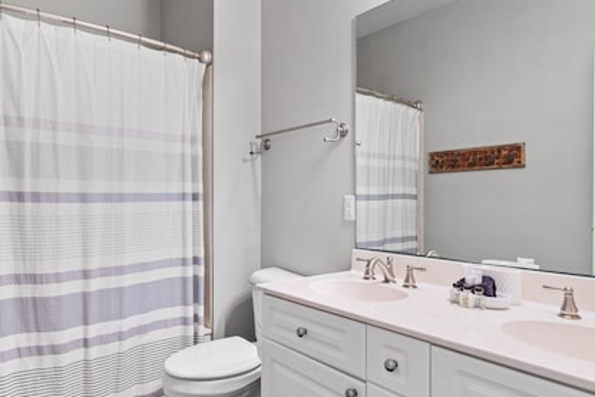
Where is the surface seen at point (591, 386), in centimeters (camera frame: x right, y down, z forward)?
(53, 34, 76)

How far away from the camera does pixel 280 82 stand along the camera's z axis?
2317mm

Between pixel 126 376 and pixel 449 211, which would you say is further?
pixel 126 376

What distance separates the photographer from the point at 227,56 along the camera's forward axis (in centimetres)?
232

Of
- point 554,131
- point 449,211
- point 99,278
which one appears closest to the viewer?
point 554,131

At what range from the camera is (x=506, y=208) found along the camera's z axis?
1.43 meters

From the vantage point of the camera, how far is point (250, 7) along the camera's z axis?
242 centimetres

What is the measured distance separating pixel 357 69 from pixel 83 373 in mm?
1950

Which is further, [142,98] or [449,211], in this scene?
[142,98]

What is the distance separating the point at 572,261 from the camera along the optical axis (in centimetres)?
128

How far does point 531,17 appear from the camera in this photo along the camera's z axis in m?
1.38

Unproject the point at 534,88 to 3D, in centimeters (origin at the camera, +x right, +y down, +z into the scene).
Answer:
(77, -36, 138)

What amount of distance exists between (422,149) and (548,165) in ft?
1.49

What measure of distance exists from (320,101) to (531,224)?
1.12 m

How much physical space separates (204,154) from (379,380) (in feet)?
5.27

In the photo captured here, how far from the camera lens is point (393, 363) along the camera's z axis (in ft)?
3.56

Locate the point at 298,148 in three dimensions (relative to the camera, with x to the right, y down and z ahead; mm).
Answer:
(0, -273, 2197)

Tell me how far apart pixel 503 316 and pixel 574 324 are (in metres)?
0.16

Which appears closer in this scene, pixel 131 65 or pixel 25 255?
pixel 25 255

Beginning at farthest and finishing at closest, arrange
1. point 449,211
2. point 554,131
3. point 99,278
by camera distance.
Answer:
1. point 99,278
2. point 449,211
3. point 554,131

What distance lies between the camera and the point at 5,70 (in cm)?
167

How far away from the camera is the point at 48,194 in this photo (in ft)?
5.75

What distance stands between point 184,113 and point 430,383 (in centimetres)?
179
